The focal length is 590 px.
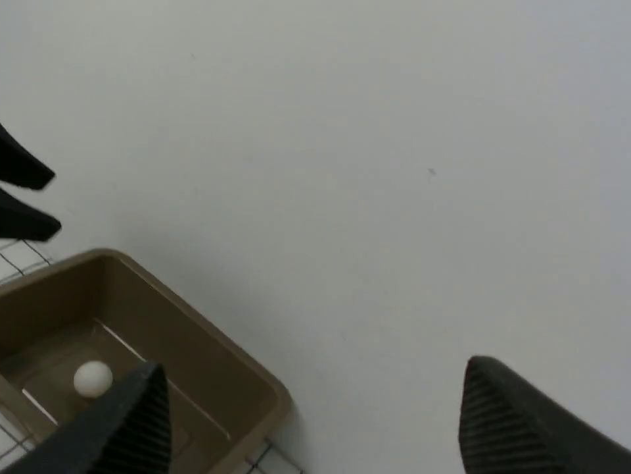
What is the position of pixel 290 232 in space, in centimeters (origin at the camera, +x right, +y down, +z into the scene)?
(-2.2, -0.4, 51.9)

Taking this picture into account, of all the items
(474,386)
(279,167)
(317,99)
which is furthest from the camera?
(279,167)

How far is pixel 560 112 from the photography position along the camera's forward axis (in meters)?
0.376

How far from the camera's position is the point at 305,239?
0.512m

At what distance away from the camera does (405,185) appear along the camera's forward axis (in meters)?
0.445

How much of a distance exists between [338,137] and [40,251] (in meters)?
0.490

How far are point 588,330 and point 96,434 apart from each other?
0.392 meters

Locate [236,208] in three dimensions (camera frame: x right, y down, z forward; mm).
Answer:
(-72, -26, 544)

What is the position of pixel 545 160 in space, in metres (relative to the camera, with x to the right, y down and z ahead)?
(0.147, -0.049, 0.389)

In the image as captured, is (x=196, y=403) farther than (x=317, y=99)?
Yes

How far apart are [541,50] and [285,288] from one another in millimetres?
288

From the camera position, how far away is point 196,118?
53.7 cm

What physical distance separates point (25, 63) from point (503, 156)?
1.701 ft

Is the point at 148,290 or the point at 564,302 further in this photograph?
the point at 148,290

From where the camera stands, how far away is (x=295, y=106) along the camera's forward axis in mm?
476

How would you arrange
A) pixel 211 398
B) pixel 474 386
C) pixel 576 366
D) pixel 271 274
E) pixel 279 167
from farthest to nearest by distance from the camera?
pixel 211 398, pixel 271 274, pixel 279 167, pixel 576 366, pixel 474 386

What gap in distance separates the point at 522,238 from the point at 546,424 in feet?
1.120

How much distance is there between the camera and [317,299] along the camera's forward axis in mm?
529

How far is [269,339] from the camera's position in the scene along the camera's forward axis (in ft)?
1.893

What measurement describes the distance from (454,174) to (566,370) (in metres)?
0.161

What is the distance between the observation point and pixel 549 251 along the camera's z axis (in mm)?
406

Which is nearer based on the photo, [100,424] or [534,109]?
[100,424]

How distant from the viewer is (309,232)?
1.668ft
